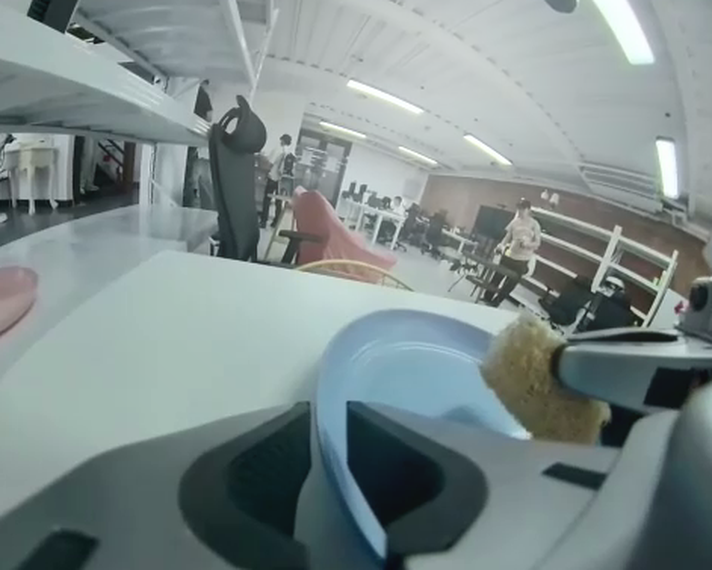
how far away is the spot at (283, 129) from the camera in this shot 4.02 meters
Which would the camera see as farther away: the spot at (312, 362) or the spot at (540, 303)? The spot at (540, 303)
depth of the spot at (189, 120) 0.44 meters
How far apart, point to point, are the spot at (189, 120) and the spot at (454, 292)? 3.64 meters
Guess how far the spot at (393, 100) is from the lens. 2.83 meters
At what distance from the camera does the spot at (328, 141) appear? 4.92 meters
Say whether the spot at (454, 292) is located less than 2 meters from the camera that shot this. No
